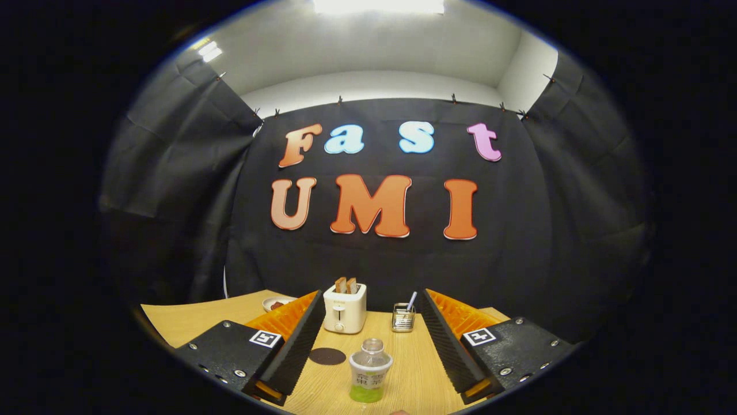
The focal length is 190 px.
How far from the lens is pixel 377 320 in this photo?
0.57m

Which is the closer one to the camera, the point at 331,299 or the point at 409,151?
the point at 331,299

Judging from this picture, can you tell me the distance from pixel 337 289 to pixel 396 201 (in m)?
0.45

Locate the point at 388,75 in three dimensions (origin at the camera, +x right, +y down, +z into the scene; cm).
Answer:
(14.1, -146.9, 125.8)

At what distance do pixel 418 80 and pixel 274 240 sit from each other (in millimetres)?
1761

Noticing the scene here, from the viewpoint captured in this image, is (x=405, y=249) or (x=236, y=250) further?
(x=236, y=250)

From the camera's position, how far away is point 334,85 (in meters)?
1.27

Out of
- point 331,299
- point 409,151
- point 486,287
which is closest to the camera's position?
point 331,299

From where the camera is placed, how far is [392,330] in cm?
48.9

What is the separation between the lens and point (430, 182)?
0.77m

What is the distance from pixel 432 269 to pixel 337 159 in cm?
72.6

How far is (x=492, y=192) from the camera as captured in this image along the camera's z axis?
71.5cm

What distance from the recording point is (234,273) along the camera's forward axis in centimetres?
85.8

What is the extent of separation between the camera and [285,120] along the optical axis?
1090 millimetres

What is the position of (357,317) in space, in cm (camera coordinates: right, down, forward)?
(-4.3, 33.0, 45.8)

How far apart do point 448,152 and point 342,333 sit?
927 mm

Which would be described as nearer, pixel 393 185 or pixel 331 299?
pixel 331 299

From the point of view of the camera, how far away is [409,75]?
1.24m

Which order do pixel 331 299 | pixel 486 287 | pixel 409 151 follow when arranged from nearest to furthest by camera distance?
pixel 331 299
pixel 486 287
pixel 409 151

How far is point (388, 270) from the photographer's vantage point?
725mm

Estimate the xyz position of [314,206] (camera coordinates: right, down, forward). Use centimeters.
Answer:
(-27.1, -4.8, 84.9)

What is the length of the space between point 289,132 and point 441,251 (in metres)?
1.18

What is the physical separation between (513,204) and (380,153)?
680mm
